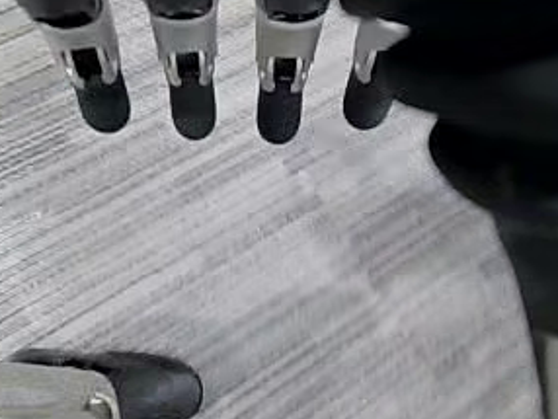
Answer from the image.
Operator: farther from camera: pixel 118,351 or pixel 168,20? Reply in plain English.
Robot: Comparing how far pixel 118,351 and pixel 168,20 are from the camera, the farther is pixel 118,351.
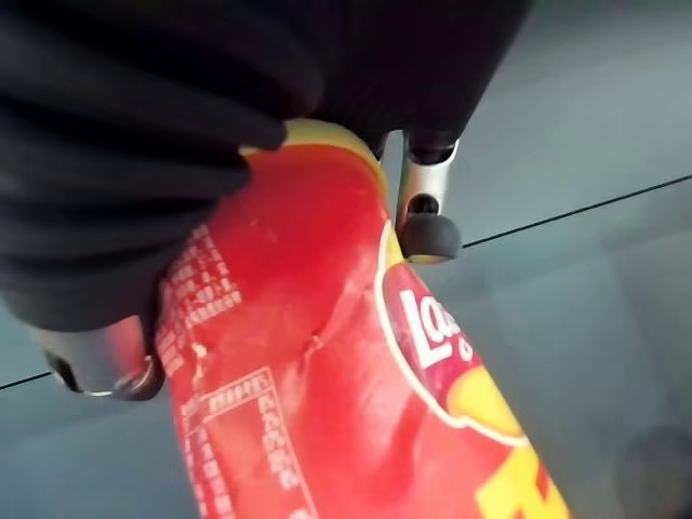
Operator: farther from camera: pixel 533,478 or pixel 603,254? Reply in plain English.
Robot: Comparing how far pixel 533,478 and pixel 603,254 are from the camera, the farther is pixel 603,254.
